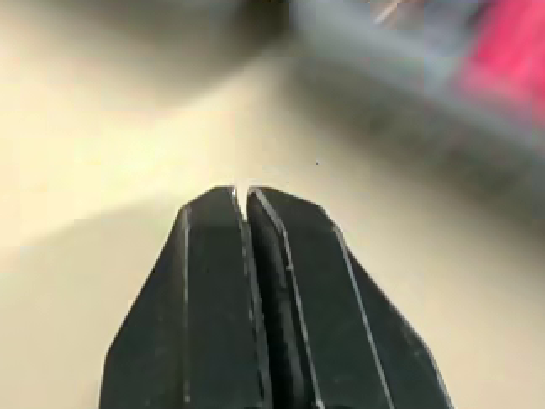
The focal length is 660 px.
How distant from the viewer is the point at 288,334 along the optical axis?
0.064m

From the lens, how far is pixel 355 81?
0.132m

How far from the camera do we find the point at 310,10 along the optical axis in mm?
134

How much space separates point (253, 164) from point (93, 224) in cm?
3.2

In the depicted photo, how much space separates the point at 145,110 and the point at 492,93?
0.218 feet

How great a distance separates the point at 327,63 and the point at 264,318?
75mm

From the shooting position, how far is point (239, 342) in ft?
0.200

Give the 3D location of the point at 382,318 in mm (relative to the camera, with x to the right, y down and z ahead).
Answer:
(11, 11, 67)

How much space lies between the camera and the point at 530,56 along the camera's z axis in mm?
138

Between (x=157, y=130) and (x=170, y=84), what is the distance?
1.2 cm

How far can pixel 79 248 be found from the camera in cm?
11.6

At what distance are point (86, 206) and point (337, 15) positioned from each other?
0.198 feet

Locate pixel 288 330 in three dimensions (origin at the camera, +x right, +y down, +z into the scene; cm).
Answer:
(0.1, 1.2, 6.4)

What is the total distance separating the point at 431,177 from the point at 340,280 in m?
0.069

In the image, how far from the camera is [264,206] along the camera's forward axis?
0.081 m

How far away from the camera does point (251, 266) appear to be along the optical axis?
2.77 inches

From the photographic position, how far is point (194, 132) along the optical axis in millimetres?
130

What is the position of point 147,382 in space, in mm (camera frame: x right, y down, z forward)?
(-11, 16, 59)
